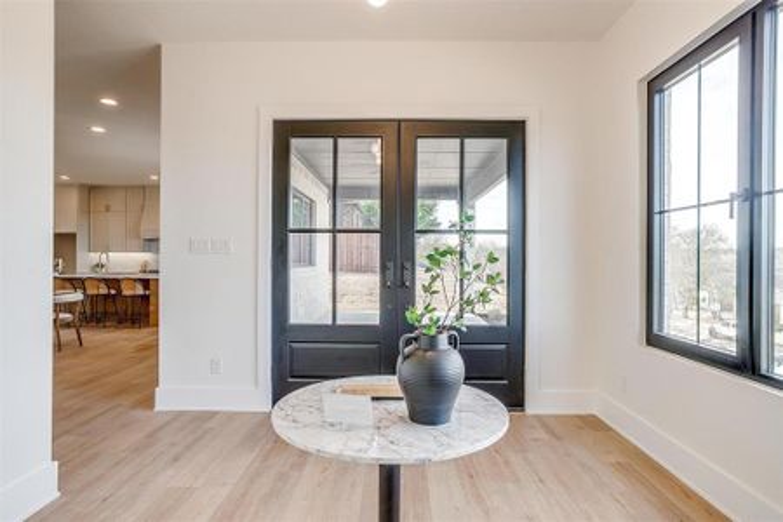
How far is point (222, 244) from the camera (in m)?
3.305
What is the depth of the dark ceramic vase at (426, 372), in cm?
130.1
